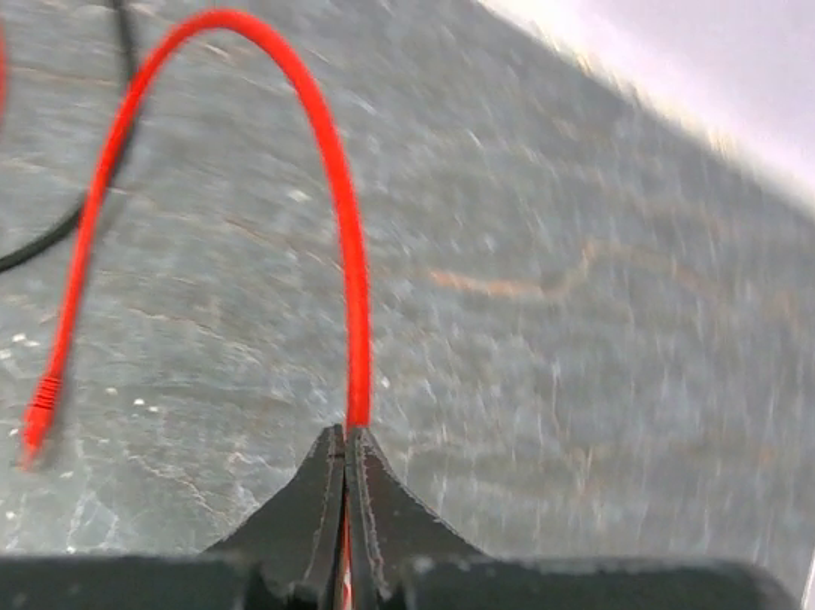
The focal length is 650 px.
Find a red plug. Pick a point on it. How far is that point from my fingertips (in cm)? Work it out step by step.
Where the fingertips would meet: at (347, 439), depth ~ 14.9 cm
Red plug: at (38, 417), depth ~ 29.4 cm
Forward = object depth - fingertip depth = 29.4 - 14.9 = 14.5 cm
Right of the fingertips ~ -14.1 cm
Down from the fingertips ~ 0.7 cm
Straight-line distance = sqrt(forward**2 + right**2 + down**2) = sqrt(14.5**2 + (-14.1)**2 + 0.7**2) = 20.2 cm
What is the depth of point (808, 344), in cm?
41.3
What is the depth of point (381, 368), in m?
0.339
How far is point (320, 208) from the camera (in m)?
0.341
